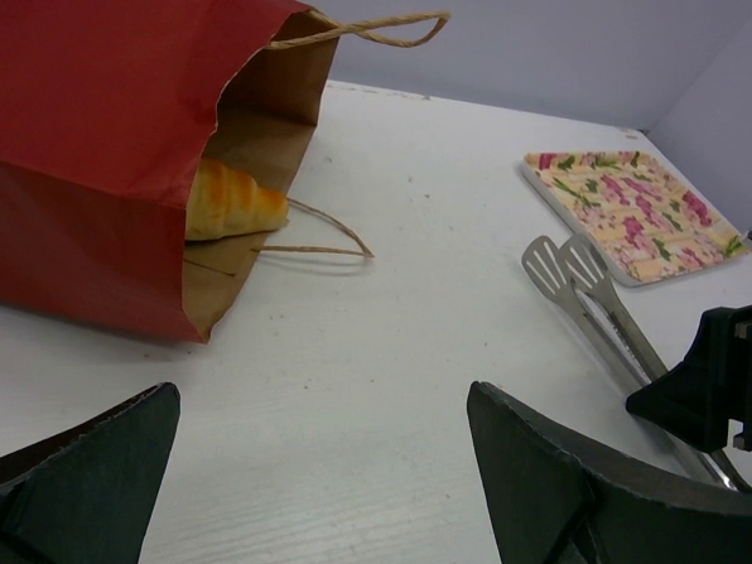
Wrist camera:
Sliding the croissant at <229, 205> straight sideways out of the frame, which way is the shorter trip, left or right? left
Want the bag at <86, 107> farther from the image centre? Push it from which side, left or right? right
